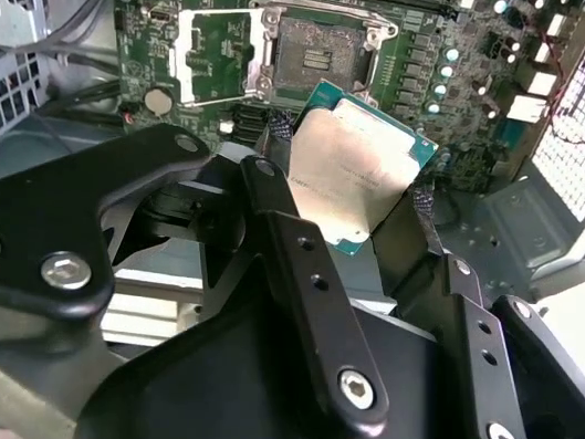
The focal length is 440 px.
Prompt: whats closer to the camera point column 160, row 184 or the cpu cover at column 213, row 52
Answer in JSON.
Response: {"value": "point column 160, row 184"}

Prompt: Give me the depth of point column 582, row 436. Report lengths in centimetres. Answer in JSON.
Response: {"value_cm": 8.3}

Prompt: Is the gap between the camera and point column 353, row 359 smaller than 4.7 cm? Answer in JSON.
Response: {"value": false}

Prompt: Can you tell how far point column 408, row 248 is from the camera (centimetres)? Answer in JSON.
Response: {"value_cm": 13.5}

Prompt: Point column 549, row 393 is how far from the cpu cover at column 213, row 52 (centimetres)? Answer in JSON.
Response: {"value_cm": 29.1}

